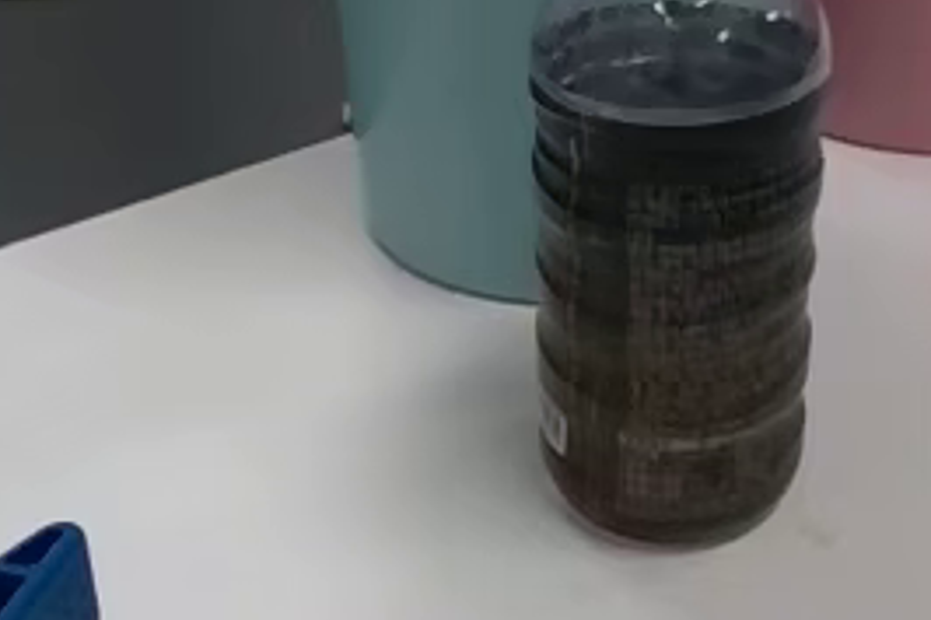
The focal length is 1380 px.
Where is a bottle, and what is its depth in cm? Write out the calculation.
Position in the image: (677, 159)
Edges: (533, 155), (820, 155)
Size in pixels = 820 - 533 = 287 px
Actual size: about 6.5 cm
Depth = focal length * actual size / size in pixels = 1380 * 6.5 / 287 = 31.3 cm
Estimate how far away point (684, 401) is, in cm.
31.9
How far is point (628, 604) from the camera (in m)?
0.324
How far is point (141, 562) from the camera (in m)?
0.339
